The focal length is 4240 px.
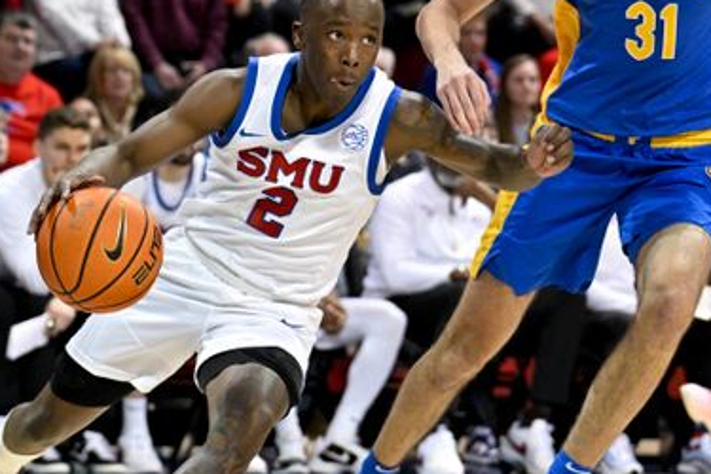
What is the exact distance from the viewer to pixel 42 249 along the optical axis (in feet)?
29.5

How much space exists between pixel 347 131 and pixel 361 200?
196mm

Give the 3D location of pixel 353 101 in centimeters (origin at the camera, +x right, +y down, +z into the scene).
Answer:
(0, -31, 982)

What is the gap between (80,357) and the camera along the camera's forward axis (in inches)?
385

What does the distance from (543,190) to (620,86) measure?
32cm

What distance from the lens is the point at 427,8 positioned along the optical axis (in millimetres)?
10083

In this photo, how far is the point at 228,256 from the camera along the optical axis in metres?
9.71

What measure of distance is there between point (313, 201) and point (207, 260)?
0.28m

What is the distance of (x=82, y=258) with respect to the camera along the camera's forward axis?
8.93m

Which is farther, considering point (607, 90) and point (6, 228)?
point (6, 228)

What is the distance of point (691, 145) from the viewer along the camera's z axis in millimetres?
10306

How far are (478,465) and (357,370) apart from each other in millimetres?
1432

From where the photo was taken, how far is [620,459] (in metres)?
18.7

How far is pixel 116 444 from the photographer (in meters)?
18.7

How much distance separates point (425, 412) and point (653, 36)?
43.1 inches

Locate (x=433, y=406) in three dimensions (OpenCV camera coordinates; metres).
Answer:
(0.19, 0.42, 10.45)

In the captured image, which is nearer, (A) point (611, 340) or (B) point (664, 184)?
(B) point (664, 184)

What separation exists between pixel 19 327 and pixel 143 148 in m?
7.94

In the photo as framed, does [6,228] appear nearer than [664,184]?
No

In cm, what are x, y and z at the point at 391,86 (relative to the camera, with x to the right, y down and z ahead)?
(9, -36, 1006)

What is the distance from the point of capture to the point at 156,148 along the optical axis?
9382 mm
